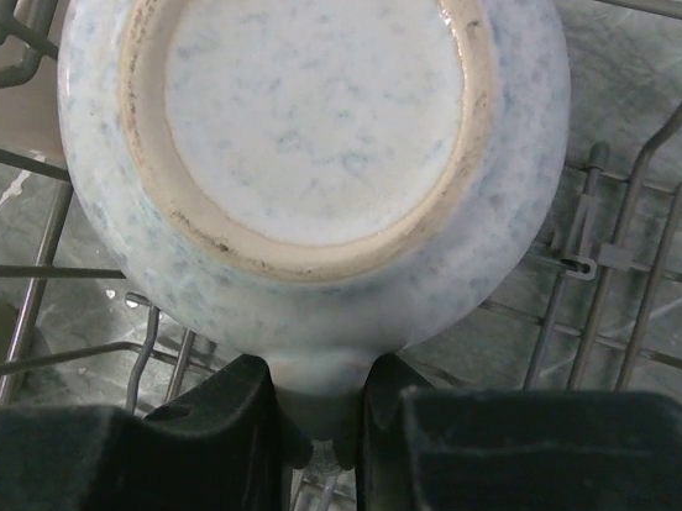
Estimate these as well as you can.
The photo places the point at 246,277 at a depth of 0.085 m.
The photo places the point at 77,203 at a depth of 0.214 m.
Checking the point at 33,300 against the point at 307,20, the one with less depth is the point at 307,20.
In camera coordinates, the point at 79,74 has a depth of 0.088 m.
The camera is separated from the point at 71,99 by 0.089 m.
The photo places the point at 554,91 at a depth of 0.088 m.
